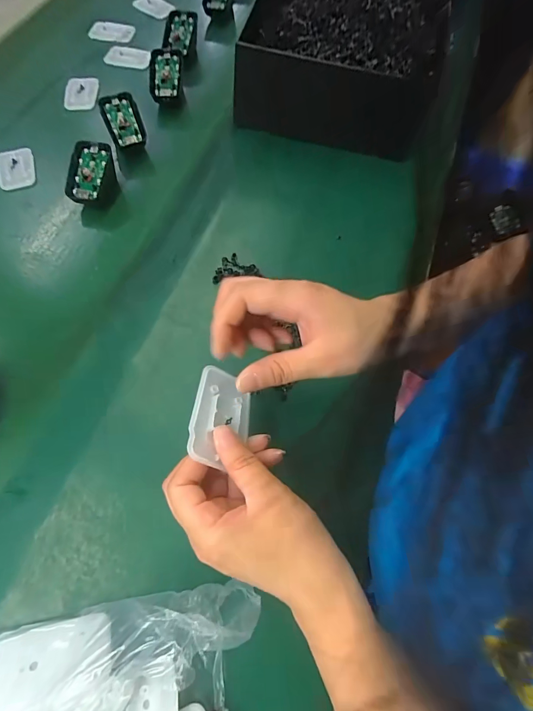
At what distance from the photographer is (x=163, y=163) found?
0.465 metres

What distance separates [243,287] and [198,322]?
14.6cm

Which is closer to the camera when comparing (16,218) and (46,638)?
(46,638)

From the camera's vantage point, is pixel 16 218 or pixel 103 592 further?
pixel 16 218

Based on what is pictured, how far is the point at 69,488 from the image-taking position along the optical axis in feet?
0.871

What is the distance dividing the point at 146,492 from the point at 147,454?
33 mm

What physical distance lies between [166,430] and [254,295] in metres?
0.164

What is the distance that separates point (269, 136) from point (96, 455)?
17.21 inches

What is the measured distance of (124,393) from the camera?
1.040ft

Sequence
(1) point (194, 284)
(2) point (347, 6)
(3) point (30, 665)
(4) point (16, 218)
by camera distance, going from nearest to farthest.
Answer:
(3) point (30, 665), (1) point (194, 284), (2) point (347, 6), (4) point (16, 218)

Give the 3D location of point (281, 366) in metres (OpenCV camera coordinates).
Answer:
(0.007, 0.009, 0.220)

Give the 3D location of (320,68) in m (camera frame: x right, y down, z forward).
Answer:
(0.053, -0.303, 0.418)

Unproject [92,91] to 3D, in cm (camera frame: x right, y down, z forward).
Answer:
(-25.1, -36.7, 51.2)

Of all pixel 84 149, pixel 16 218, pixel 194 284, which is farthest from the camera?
pixel 16 218

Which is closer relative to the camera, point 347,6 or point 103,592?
point 103,592

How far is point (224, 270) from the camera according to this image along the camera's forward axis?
0.381 meters

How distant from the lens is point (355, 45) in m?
0.439

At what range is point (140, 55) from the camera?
54.4 cm

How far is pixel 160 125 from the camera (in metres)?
0.478

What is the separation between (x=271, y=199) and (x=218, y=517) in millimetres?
379

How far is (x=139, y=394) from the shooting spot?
321mm

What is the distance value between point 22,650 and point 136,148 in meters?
0.509

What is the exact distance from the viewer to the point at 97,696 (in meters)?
0.159
